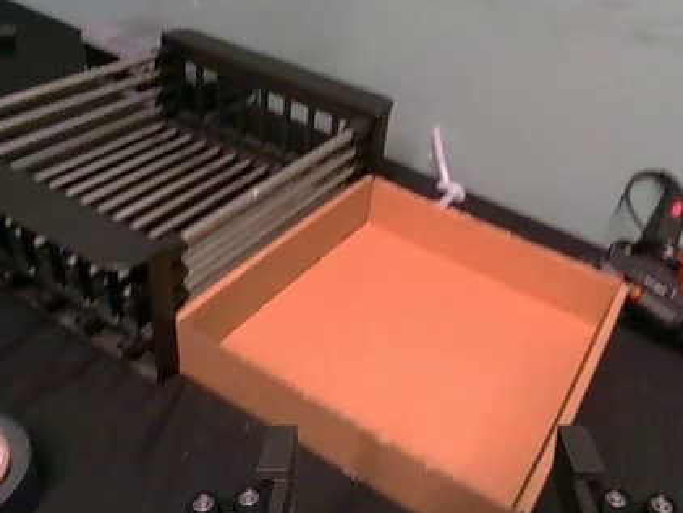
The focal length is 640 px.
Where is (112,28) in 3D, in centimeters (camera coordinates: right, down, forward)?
(-22.6, -22.7, 65.5)

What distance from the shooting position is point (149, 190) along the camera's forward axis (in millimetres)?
494

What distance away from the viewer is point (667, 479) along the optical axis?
1.067 feet

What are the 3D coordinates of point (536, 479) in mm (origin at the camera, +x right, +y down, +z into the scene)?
(86, 99, 274)

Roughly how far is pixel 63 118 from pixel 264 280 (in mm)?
223

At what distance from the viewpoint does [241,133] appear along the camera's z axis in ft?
1.802

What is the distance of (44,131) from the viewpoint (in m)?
0.479

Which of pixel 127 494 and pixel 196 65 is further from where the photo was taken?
pixel 196 65

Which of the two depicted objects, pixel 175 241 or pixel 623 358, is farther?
pixel 623 358

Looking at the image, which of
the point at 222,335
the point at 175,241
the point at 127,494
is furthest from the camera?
the point at 222,335

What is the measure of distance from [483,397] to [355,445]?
9.6cm

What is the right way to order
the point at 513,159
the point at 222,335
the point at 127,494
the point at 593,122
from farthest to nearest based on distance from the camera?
the point at 513,159 > the point at 593,122 > the point at 222,335 > the point at 127,494

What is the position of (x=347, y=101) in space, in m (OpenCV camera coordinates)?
(0.005, -0.114, 0.471)

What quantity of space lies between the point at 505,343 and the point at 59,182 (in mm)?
340

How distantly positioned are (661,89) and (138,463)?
40.9cm

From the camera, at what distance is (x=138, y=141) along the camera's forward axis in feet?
1.815

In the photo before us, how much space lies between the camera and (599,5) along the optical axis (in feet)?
1.423

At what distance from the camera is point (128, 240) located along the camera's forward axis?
31.1cm

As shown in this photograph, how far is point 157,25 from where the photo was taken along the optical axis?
27.05 inches

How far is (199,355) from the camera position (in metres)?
0.344

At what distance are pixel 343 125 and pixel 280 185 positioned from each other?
0.102 meters

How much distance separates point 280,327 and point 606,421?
200 mm

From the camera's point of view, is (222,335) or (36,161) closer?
(222,335)
